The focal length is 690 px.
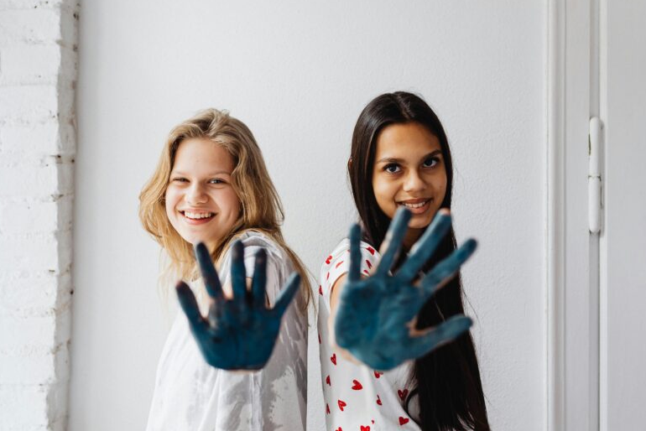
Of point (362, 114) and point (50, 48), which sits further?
point (50, 48)

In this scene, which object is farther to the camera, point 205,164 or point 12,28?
point 12,28

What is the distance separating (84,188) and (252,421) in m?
0.84

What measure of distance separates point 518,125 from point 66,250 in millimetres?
1147

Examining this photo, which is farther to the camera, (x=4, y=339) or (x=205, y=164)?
(x=4, y=339)

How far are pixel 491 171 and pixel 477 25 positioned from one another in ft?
1.16

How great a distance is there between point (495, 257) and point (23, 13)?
1277mm

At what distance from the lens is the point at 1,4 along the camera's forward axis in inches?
64.5

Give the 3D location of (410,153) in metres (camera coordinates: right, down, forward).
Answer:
(0.15, -0.11, 1.22)

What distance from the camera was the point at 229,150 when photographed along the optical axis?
1.33 meters

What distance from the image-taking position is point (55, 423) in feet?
5.36

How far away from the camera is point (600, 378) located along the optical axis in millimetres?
1660

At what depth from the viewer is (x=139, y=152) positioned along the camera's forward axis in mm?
1720

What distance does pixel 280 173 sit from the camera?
1.69m

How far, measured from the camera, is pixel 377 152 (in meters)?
1.24

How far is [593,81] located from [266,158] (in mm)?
808

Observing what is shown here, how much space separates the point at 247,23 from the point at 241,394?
955mm

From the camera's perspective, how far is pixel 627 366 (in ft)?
5.39

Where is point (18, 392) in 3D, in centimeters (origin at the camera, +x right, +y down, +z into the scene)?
(-73, 42, 161)

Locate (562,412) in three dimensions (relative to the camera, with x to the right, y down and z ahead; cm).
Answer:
(57, 47, 164)

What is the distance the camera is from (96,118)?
5.65 ft
